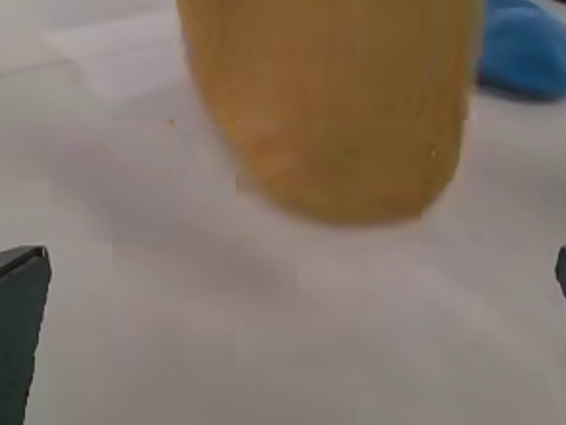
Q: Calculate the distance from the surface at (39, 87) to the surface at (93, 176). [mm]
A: 62 mm
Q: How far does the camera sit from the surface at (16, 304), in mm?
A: 88 mm
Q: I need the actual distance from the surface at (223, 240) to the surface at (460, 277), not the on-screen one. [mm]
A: 71 mm
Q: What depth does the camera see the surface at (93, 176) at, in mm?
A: 238 mm
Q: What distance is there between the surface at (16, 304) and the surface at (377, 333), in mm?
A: 131 mm
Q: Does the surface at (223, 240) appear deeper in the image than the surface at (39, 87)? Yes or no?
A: no
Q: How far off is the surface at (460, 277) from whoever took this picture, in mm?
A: 229 mm
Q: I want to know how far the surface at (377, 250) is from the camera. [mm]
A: 232 mm
